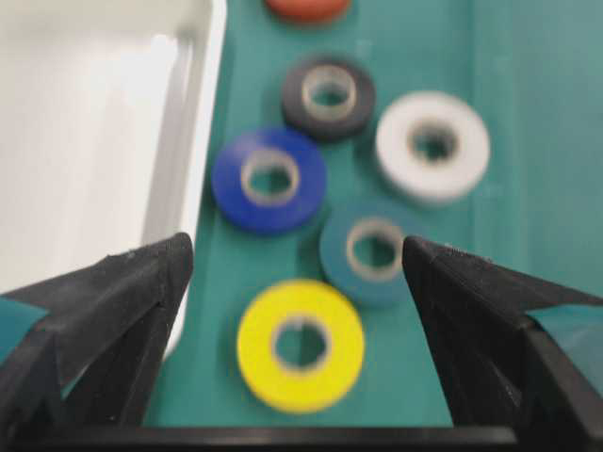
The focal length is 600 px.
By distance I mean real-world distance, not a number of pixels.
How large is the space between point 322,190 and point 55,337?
30.9 centimetres

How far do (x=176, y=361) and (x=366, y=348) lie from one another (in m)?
0.11

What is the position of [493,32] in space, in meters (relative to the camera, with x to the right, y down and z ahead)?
(0.157, -0.148, 0.464)

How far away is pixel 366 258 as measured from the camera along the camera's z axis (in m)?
0.38

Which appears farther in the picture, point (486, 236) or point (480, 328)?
point (486, 236)

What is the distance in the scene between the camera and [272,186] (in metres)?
0.40

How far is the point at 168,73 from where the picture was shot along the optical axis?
417mm

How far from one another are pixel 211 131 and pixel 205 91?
0.05 m

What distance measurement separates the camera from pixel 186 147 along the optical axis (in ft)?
1.24

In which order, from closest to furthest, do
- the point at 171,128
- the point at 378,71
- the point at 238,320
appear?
1. the point at 238,320
2. the point at 171,128
3. the point at 378,71

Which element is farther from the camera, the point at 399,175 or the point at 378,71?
the point at 378,71

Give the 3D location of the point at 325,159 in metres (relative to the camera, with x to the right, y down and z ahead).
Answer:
(0.024, -0.044, 0.417)

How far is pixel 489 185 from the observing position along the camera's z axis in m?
0.40

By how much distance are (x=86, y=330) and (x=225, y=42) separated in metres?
0.41

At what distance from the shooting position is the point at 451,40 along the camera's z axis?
462 millimetres

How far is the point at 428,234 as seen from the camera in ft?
1.22

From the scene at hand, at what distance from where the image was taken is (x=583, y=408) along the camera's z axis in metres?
0.07

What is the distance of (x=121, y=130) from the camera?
0.40 meters

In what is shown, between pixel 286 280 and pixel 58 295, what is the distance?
27.9 cm

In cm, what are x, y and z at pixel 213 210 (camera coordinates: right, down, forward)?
(-5.0, -0.8, 38.5)

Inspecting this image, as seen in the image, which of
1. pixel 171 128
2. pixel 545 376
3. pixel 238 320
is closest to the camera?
pixel 545 376

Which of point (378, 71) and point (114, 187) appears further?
point (378, 71)

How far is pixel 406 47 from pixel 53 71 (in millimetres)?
260
